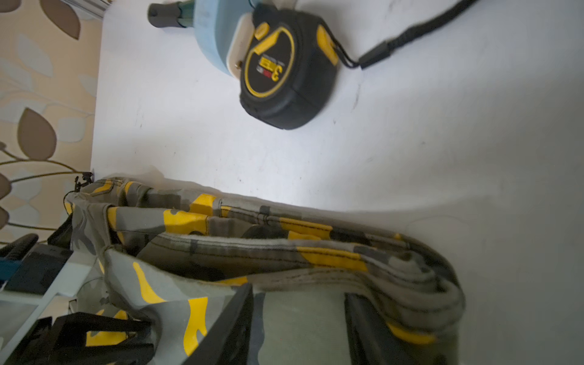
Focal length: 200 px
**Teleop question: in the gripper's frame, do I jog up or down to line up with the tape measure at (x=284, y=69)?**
up

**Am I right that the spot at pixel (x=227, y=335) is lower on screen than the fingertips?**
yes

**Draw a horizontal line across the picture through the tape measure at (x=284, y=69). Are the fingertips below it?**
yes

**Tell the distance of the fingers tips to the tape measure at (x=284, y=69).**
0.106 m

